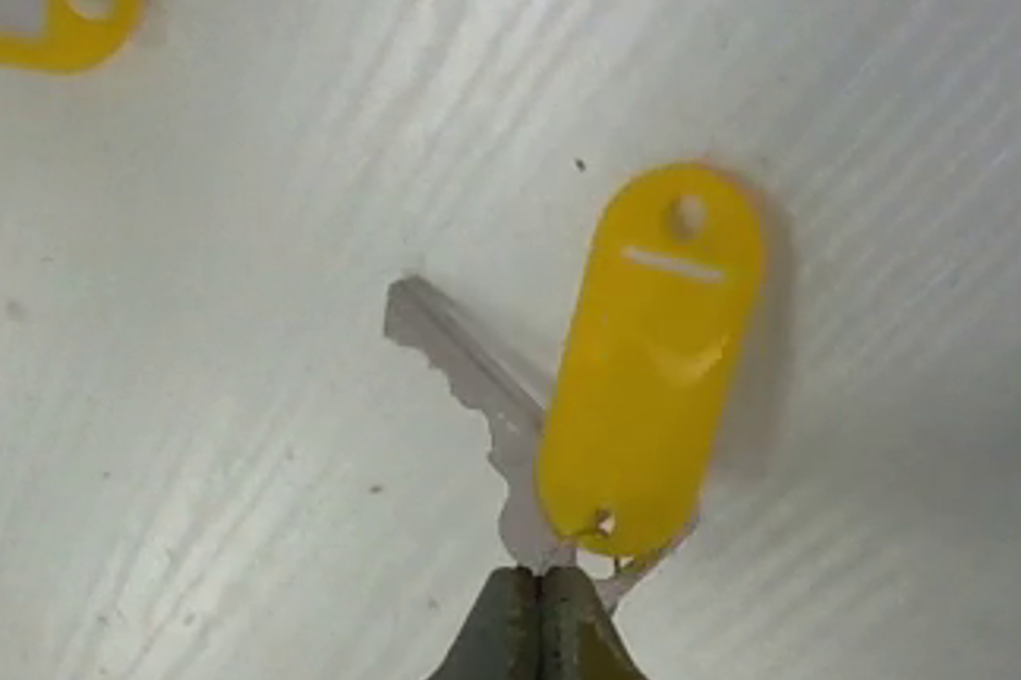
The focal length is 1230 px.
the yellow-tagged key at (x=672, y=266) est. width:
2.1 cm.
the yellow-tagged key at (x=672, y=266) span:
4.9 cm.
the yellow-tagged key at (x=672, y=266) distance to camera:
14.8 cm.
